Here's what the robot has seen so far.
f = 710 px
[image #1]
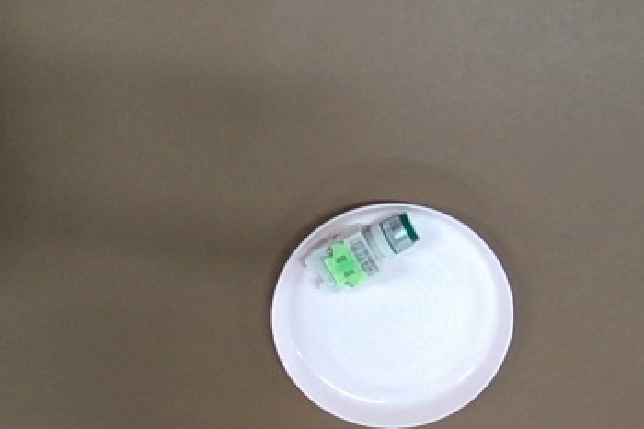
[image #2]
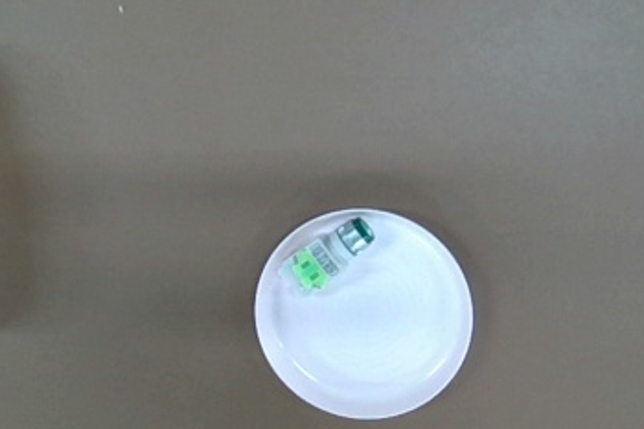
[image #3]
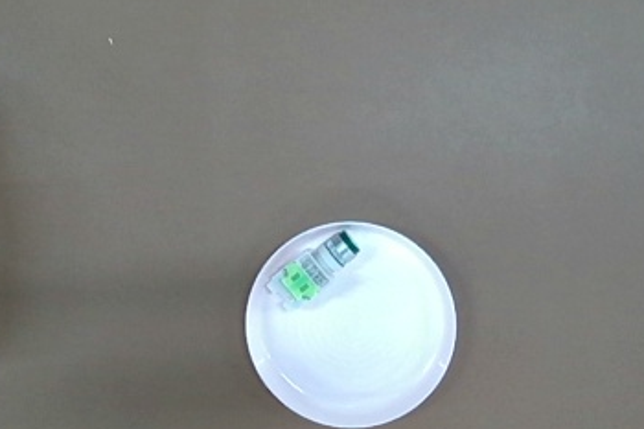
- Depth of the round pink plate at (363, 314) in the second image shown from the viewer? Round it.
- 61 centimetres.
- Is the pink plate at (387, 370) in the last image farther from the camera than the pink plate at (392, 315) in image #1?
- Yes.
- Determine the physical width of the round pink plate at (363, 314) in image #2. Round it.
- 19 centimetres.
